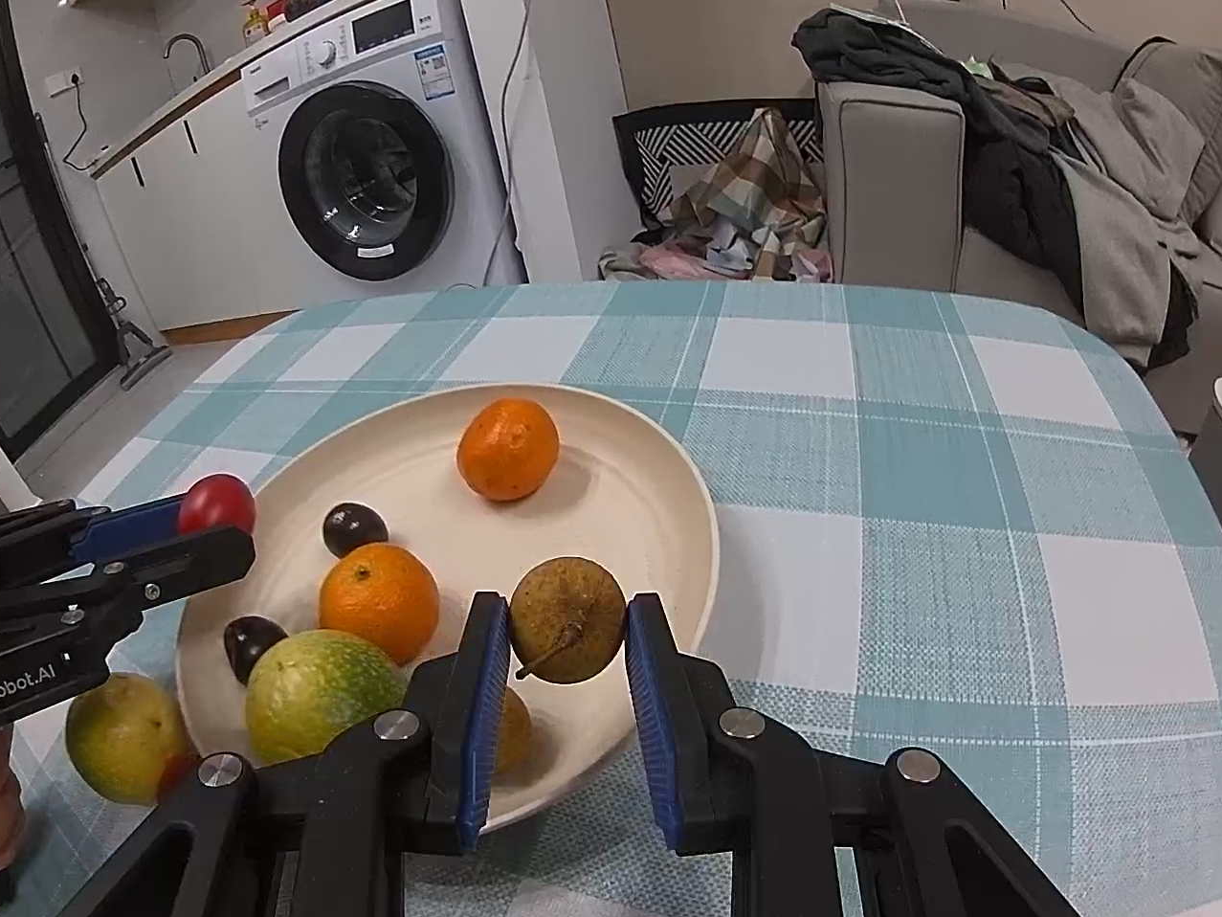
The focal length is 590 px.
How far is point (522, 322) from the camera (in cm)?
37.2
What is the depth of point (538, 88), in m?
0.936
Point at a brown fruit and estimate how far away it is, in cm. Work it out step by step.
Position in the image: (566, 605)
Edge pixels: (567, 557), (567, 682)
Size in the image = 682 - 557 = 125 px
Real size ≈ 2.6 cm
Distance = focal length * real size / size in the image = 590 * 2.6 / 125 = 12.3 cm
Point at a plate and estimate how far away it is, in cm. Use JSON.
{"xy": [624, 497], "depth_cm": 21.9}
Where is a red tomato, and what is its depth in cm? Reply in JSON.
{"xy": [220, 497], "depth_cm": 17.3}
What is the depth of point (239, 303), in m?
1.729
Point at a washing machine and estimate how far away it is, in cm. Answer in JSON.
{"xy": [369, 113], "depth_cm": 99.9}
